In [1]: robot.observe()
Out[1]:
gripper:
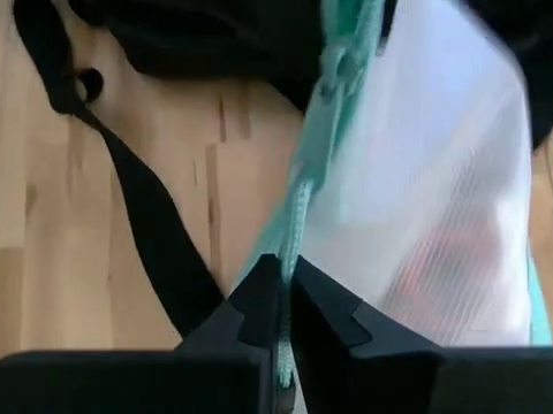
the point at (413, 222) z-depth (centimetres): 24.5
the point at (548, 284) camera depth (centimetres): 27.5
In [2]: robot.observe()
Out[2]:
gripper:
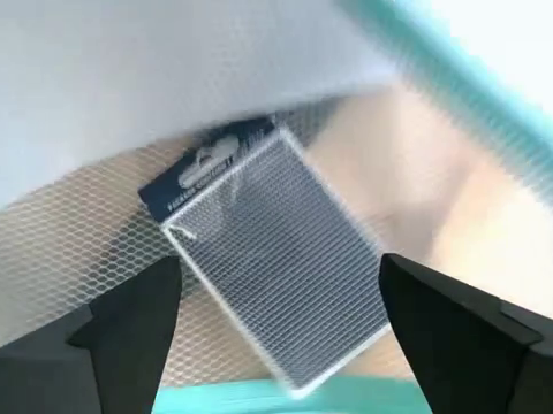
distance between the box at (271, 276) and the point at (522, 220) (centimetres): 11.5
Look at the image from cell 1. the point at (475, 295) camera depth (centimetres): 23.6
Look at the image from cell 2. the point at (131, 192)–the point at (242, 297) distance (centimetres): 7.2
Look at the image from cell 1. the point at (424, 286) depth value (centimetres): 23.7
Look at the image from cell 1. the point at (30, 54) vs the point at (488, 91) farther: point at (30, 54)
